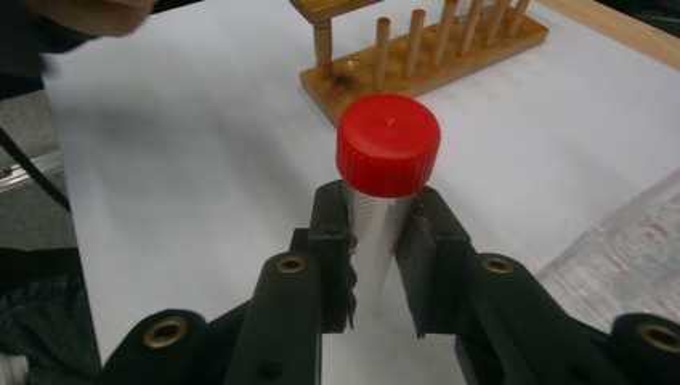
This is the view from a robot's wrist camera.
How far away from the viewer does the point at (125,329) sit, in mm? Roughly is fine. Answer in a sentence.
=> The camera is separated from the point at (125,329) by 195 mm.
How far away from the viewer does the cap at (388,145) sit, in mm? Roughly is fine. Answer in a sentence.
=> The camera is separated from the cap at (388,145) by 57 mm.
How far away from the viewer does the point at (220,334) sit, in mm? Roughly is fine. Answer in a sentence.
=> The camera is separated from the point at (220,334) by 64 mm.
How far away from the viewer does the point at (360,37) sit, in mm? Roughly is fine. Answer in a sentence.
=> The camera is separated from the point at (360,37) by 361 mm.
